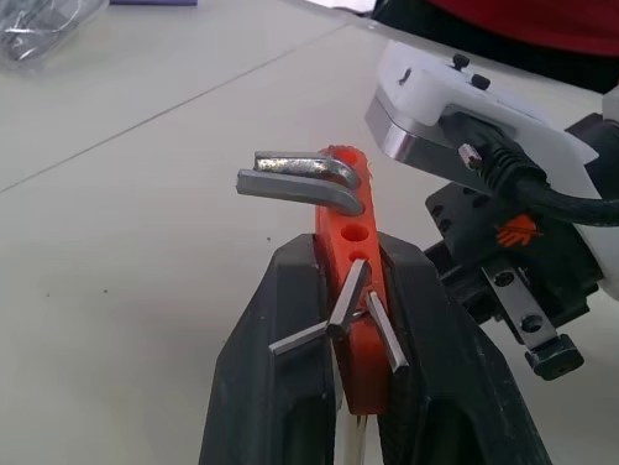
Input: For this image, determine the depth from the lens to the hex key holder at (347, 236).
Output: About 3.4 in
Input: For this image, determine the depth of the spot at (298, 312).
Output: About 2.7 in
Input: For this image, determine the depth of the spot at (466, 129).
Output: About 4.5 in
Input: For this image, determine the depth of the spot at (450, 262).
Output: About 6.4 in
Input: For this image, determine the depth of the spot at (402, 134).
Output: About 4.8 in
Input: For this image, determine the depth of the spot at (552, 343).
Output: About 6.0 in
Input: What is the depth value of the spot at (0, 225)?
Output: About 8.8 in
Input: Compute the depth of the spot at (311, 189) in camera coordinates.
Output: About 3.3 in
